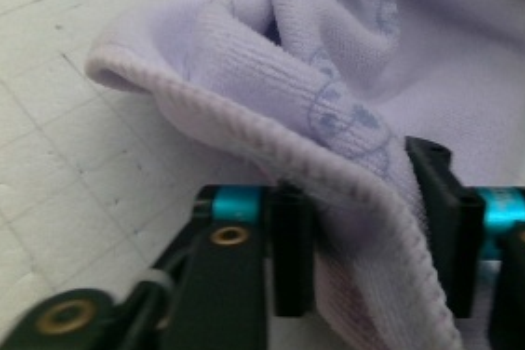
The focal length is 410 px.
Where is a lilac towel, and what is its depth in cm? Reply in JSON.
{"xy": [397, 62], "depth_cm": 14.1}
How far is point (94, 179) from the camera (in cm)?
11.4
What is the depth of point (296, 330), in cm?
8.8
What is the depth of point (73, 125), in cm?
12.3
